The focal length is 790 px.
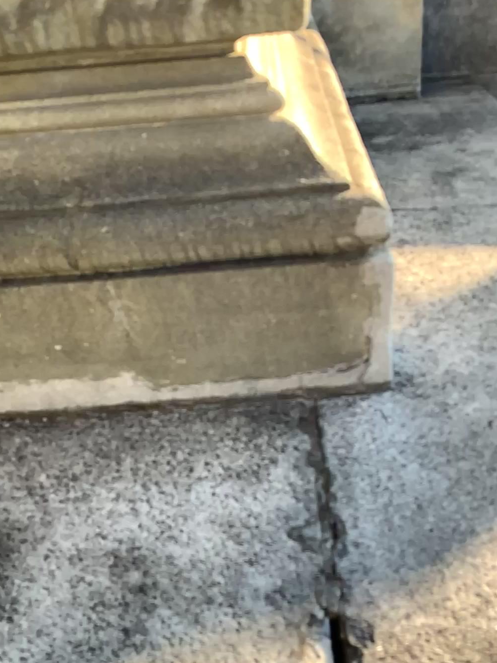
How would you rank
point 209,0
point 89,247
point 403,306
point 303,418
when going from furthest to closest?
point 403,306, point 303,418, point 89,247, point 209,0

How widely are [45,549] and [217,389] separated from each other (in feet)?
1.24

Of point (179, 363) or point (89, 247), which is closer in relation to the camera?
point (89, 247)

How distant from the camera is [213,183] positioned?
1.20m

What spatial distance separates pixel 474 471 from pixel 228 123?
25.1 inches

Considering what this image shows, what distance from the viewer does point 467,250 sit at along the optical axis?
5.72ft

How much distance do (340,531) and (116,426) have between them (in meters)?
0.43

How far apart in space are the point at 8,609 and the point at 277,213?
2.12 feet

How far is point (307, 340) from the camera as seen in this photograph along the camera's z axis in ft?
4.11

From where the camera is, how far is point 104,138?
1232 mm

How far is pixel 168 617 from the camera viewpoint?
97 centimetres

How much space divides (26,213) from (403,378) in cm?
66

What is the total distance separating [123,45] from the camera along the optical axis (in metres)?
1.12

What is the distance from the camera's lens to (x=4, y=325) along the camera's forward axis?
1242 millimetres

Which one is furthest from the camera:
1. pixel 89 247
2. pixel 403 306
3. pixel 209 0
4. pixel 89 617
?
pixel 403 306

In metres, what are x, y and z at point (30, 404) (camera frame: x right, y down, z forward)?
(-0.36, 0.12, 1.32)

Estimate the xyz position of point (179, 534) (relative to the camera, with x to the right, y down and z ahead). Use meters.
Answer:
(-0.09, 0.28, 1.08)

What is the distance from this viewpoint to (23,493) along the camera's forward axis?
46.4 inches

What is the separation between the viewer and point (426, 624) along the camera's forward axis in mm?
917

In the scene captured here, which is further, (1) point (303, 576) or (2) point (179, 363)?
(2) point (179, 363)

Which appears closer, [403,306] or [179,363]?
[179,363]

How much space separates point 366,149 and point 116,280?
1.36 m

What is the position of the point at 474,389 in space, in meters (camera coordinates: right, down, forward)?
(0.37, 0.09, 1.28)
